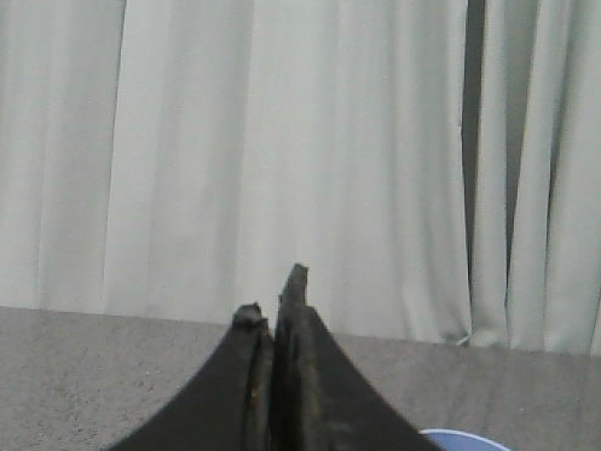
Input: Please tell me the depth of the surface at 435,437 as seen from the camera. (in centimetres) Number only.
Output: 37.9
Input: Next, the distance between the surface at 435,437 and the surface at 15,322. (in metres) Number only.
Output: 0.609
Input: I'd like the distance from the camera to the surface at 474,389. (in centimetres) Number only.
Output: 71.8
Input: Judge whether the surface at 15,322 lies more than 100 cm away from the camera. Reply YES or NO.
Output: NO
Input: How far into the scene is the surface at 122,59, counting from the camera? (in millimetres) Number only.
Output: 776
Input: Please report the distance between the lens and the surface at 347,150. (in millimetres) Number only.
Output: 811
